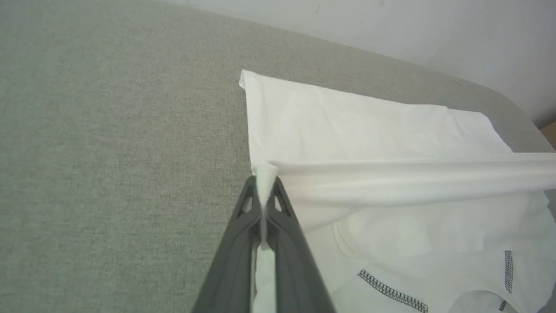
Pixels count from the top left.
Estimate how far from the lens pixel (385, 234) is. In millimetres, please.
Roughly 181 mm from the viewpoint.

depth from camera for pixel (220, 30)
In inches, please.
Around 11.3 in.

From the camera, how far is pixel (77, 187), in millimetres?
Pixel (77, 187) sits about 147 mm away.

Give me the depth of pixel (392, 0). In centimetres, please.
46.2 cm from the camera.

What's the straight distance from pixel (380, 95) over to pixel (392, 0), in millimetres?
Estimated: 315 mm.

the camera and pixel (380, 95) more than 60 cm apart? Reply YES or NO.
NO

